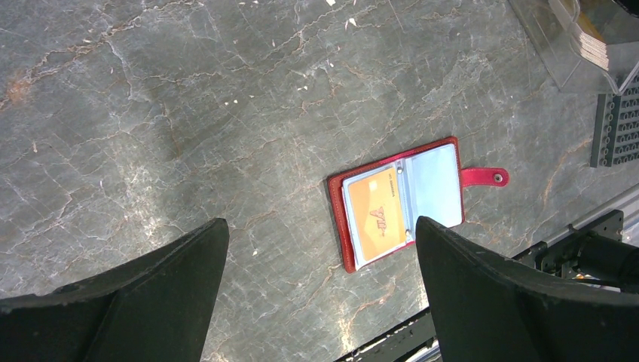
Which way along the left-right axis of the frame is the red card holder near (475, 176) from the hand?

Right

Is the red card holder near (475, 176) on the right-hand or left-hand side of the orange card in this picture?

Right

